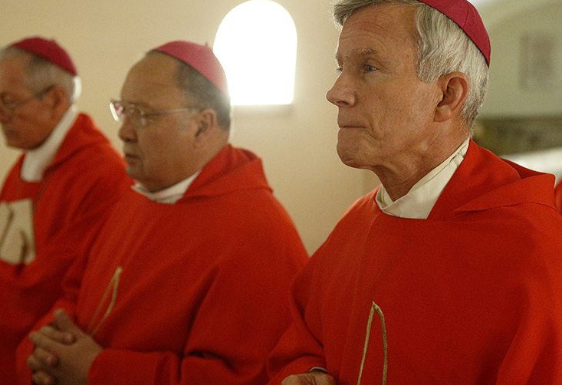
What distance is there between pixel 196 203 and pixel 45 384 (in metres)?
0.97

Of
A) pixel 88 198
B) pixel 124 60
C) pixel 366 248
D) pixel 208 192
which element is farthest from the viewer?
pixel 124 60

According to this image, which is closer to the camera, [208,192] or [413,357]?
[413,357]

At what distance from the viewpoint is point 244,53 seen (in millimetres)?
5188

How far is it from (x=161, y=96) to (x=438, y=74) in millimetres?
1368

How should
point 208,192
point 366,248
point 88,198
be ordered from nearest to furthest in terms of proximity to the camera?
point 366,248 < point 208,192 < point 88,198

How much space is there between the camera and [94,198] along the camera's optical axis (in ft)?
12.0

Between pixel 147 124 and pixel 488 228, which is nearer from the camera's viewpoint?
pixel 488 228

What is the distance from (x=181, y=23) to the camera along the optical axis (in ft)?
15.9

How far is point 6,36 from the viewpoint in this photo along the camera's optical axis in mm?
4731

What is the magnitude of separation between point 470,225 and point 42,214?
265 centimetres

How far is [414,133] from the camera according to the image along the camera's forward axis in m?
1.92

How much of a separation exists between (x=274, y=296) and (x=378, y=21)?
1174mm

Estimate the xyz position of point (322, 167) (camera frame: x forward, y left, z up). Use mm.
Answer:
(5100, -320, 193)

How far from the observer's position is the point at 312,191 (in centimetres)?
512

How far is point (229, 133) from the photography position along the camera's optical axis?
3074 millimetres

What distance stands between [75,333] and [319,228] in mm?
2607

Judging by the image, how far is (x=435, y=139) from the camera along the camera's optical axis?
1.95 m

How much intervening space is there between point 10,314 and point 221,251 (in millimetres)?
1531

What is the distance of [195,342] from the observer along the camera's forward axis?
257cm

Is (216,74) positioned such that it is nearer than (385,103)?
No

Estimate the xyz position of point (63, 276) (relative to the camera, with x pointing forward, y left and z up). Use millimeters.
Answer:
(3519, 1144, -441)

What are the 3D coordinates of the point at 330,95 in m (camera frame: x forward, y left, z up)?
(1.96, -0.15, 0.29)
